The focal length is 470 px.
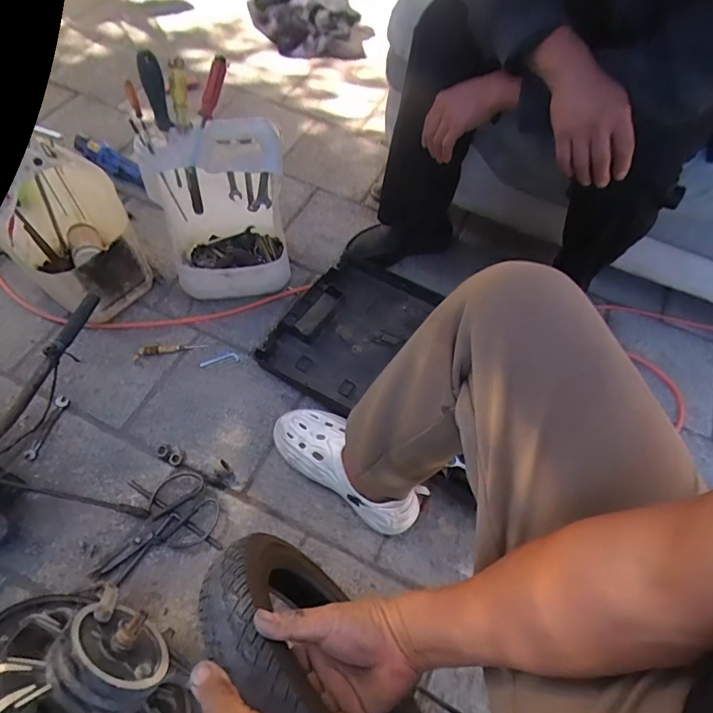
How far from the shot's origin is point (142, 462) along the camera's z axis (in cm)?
81.6

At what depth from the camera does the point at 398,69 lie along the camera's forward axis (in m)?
0.978

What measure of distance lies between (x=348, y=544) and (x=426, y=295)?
0.536 meters

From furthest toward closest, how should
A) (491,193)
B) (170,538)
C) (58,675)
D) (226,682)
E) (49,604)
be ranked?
(491,193)
(170,538)
(49,604)
(58,675)
(226,682)

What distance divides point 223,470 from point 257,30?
2.036 metres

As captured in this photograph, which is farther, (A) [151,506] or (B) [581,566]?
(A) [151,506]

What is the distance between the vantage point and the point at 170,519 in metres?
0.757

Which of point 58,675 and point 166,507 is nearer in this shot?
point 58,675

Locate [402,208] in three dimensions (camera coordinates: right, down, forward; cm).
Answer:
(11.0, -35.7, 113.5)

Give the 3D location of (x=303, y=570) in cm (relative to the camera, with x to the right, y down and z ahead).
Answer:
(-7.1, 28.9, 63.7)

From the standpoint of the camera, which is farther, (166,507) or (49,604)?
(166,507)

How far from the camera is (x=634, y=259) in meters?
1.086

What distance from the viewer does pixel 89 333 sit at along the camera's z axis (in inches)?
38.25

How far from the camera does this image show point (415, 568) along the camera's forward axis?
0.754 m

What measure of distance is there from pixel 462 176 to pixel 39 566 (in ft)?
3.597

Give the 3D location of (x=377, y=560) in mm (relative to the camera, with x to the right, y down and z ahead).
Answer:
(33, 326, 755)

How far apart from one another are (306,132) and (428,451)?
4.036ft

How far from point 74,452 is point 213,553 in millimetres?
316

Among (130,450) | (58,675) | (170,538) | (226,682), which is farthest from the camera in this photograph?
(130,450)

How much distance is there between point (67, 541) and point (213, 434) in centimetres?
27.3

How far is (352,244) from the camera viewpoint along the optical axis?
1087 mm

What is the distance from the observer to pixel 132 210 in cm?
122.9

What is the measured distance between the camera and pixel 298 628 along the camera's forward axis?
0.409 meters
